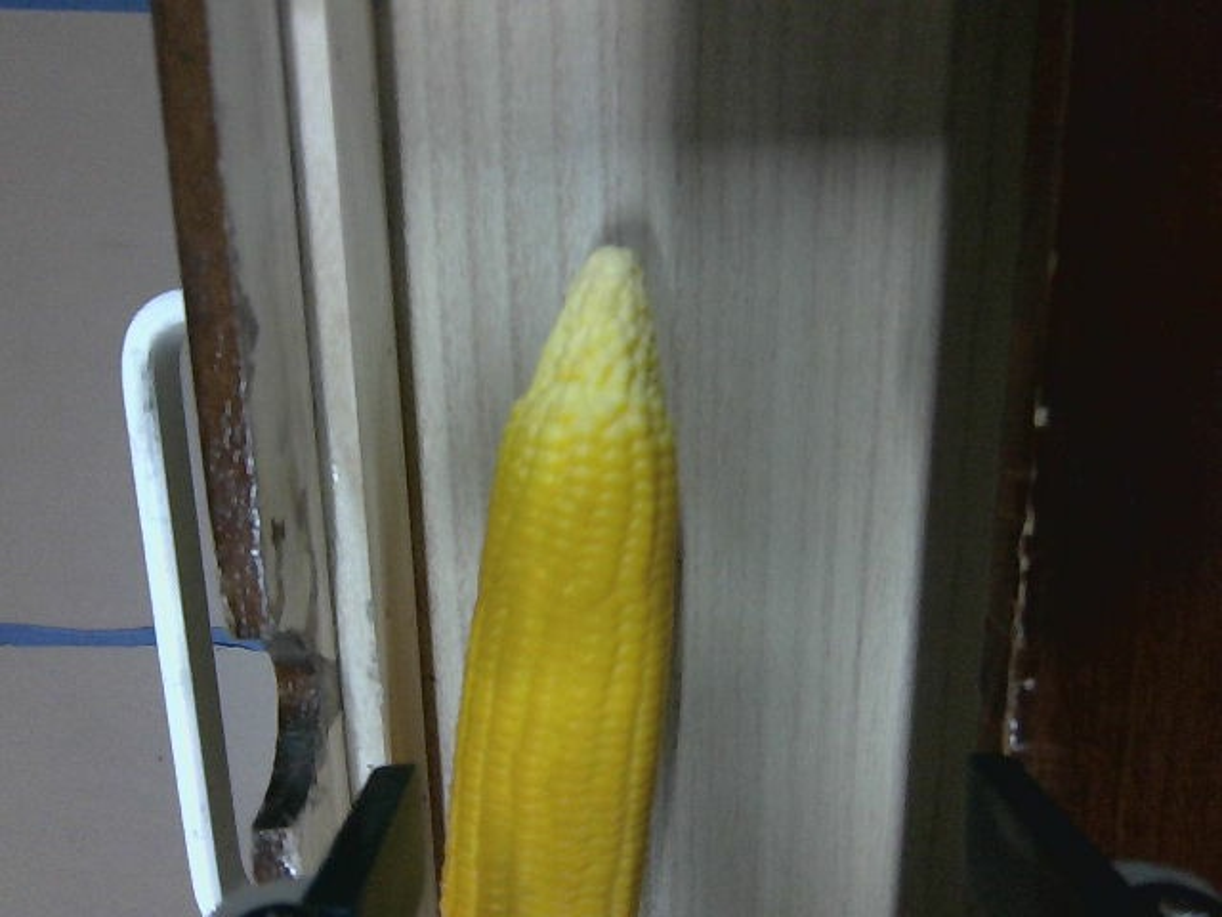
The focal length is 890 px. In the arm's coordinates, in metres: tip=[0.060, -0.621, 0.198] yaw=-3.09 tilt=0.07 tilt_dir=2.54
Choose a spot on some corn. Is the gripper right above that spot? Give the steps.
Corn: pixel (575, 633)
Spot straight below the gripper: (660, 684)
Offset right in the image ≈ -0.018 m
Offset up in the image ≈ 0.015 m
Image right, in the arm's axes = (cos(yaw), sin(yaw)) = (cos(-3.09), sin(-3.09)) = (-0.999, -0.052)
Image up, in the arm's axes = (-sin(yaw), cos(yaw)) = (0.052, -0.999)
Move = offset right · image right + offset up · image up = -0.018 · (-0.999, -0.052) + 0.015 · (0.052, -0.999) = (0.019, -0.014) m
Target = tip + move = (0.060, -0.621) + (0.019, -0.014) = (0.079, -0.635) m
Length of the move = √(0.019² + (-0.014)²) = 0.024 m
Lined up (within 0.02 m)? 0.024 ≥ 0.02, so no
